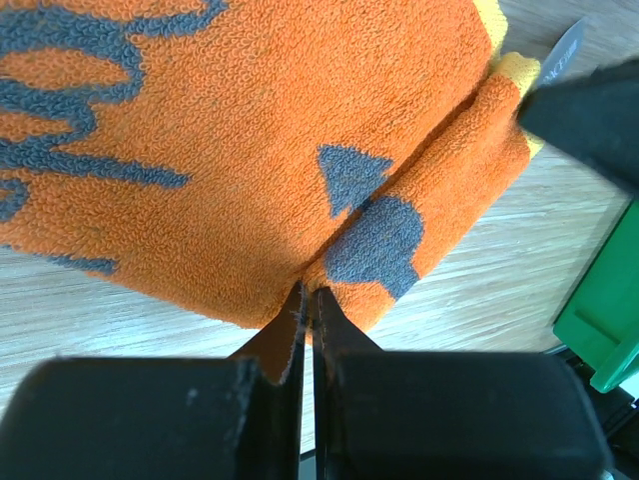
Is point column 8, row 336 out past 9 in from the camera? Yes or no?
no
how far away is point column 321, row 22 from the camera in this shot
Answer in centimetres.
About 9.9 cm from the camera.
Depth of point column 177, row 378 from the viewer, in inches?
Approximately 1.3 in.
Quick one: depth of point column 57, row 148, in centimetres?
8.3 cm, roughly.
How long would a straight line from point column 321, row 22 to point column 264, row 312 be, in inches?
Just about 3.7 in.
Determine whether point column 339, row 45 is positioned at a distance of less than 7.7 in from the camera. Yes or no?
yes
